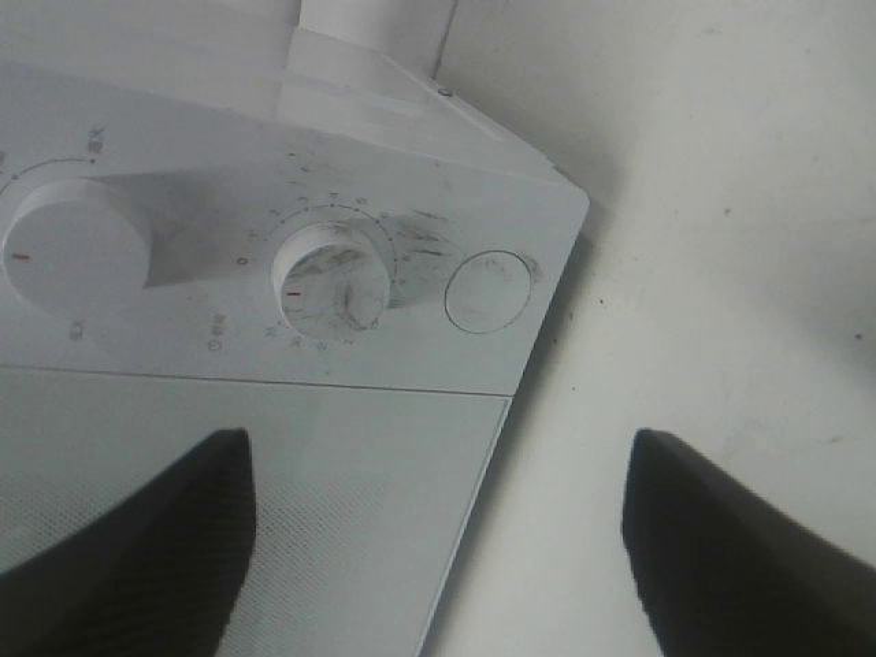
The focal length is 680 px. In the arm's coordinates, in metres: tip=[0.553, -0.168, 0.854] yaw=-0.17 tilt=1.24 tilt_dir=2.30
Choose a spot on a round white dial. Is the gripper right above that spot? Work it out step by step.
Round white dial: pixel (330, 270)
Going straight down, the gripper lands at: (872, 484)
Gap right in the image ~ -0.089 m
Gap up in the image ~ 0.065 m
Image right, in the arm's axes = (cos(yaw), sin(yaw)) = (cos(-0.17), sin(-0.17)) = (0.986, -0.169)
Image up, in the arm's axes = (-sin(yaw), cos(yaw)) = (0.169, 0.986)
Move = gap right * image right + gap up * image up = -0.089 * (0.986, -0.169) + 0.065 * (0.169, 0.986) = (-0.077, 0.079) m
Target = tip + move = (0.553, -0.168) + (-0.077, 0.079) = (0.476, -0.089) m
Distance to move = sqrt((-0.077)**2 + 0.079**2) = 0.110 m
Lined up (within 0.02 m)? 0.110 >= 0.02, so no
